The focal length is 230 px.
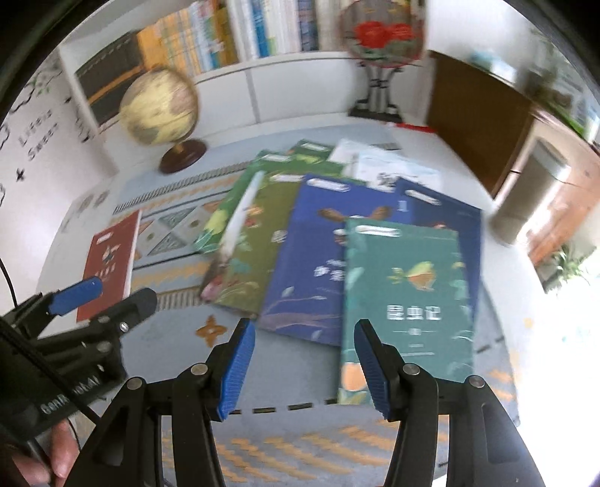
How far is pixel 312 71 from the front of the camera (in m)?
0.436

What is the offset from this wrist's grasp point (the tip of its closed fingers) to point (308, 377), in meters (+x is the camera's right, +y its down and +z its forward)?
(0.005, 0.087, 0.103)

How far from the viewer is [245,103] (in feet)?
1.621

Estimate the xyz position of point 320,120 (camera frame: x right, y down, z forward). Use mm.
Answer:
(46, -385, 525)

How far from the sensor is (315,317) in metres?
0.248

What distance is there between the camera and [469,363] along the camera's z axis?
0.677ft

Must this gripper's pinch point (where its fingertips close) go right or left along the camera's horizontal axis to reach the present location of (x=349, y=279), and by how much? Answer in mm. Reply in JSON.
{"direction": "right", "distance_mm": 51}

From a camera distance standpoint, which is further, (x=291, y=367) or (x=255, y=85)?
(x=255, y=85)

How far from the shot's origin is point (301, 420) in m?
0.207

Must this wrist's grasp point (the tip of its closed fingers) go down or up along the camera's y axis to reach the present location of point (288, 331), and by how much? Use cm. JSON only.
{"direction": "down", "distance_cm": 3.5}

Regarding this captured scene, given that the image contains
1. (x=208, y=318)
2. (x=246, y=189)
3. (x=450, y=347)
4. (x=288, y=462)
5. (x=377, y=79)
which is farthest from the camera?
(x=377, y=79)

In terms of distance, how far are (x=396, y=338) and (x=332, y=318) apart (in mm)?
75

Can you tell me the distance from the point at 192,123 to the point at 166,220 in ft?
0.746

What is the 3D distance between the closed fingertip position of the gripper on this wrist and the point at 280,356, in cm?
13.8

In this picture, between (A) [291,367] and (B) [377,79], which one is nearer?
(A) [291,367]

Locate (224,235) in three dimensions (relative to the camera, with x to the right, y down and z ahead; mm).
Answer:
(-114, -44, 320)

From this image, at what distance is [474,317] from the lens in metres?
0.236

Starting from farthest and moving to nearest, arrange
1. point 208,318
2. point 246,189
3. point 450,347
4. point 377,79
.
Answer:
1. point 377,79
2. point 246,189
3. point 208,318
4. point 450,347

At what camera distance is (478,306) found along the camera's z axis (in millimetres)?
246

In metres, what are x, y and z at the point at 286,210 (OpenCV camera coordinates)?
(-0.022, -0.075, 0.314)

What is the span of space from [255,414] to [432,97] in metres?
0.847

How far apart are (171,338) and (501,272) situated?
1.643ft

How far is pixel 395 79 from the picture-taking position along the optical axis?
0.452m

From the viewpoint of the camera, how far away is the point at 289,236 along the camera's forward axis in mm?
286

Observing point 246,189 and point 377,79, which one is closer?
point 246,189

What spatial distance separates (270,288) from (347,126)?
45.7 cm

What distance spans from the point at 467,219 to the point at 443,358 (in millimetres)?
228
